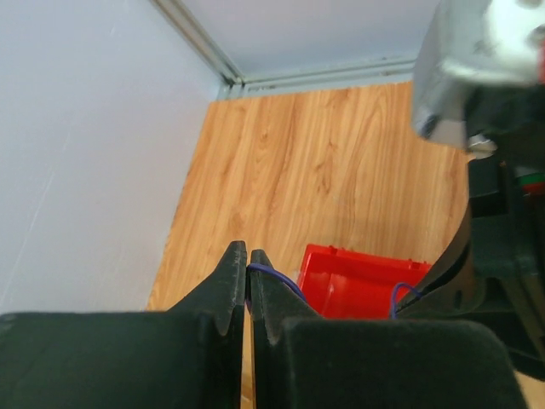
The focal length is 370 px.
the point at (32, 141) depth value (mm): 445
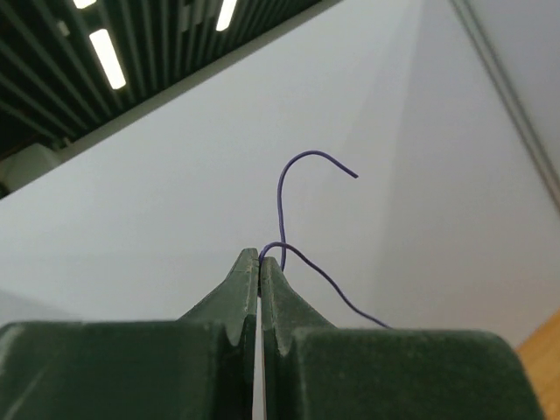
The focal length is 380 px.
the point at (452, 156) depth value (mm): 893
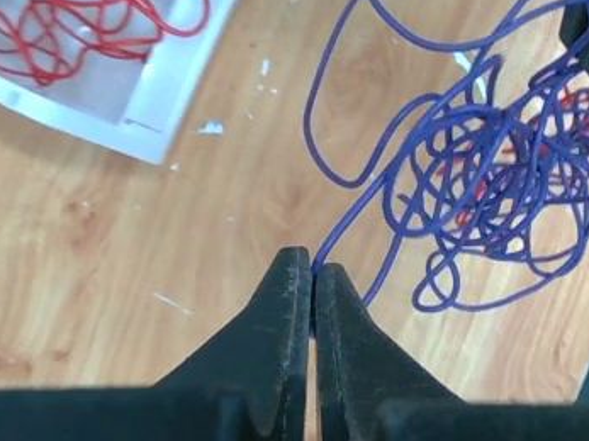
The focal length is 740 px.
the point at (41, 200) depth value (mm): 392
